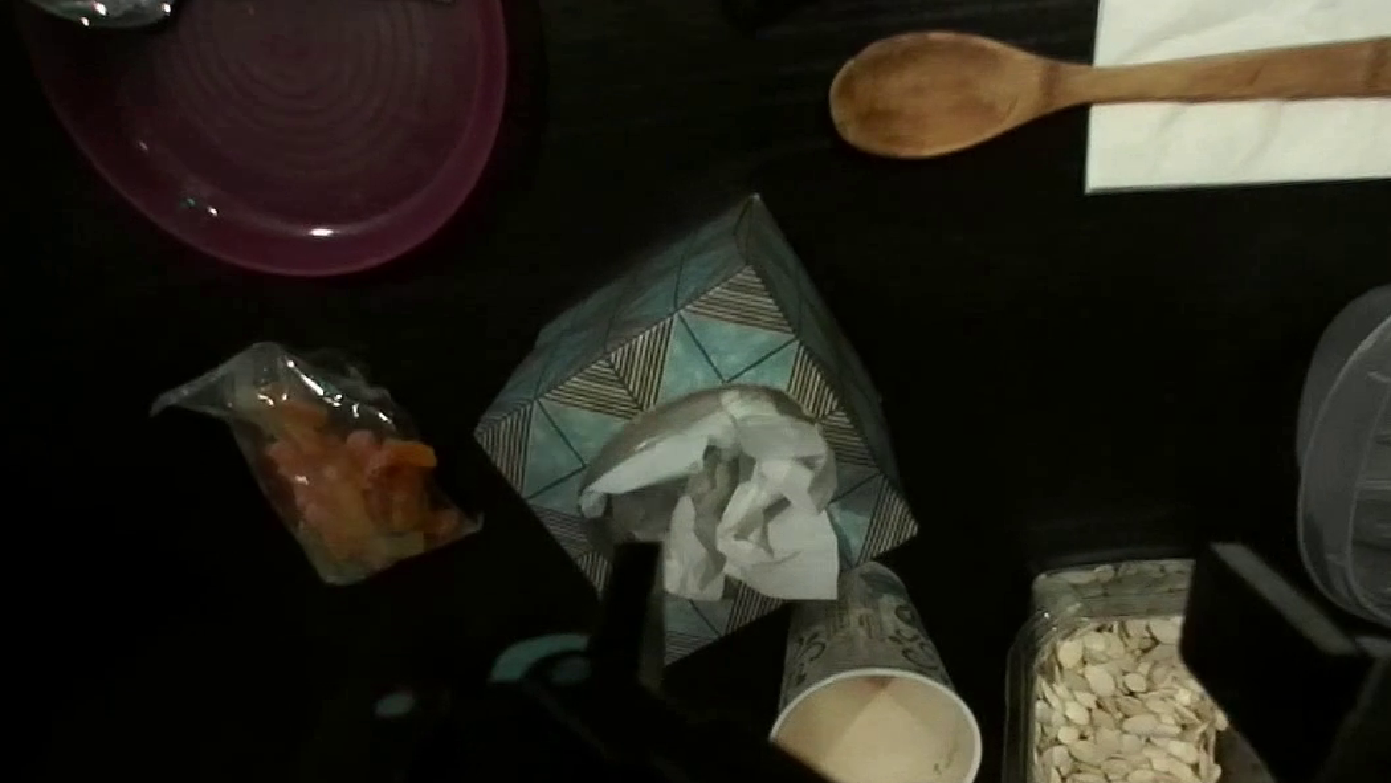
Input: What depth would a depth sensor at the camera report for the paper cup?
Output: 0.476 metres.
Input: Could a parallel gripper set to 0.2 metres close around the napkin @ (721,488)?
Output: Yes.
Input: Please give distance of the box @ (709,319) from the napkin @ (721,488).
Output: 0.053 metres.
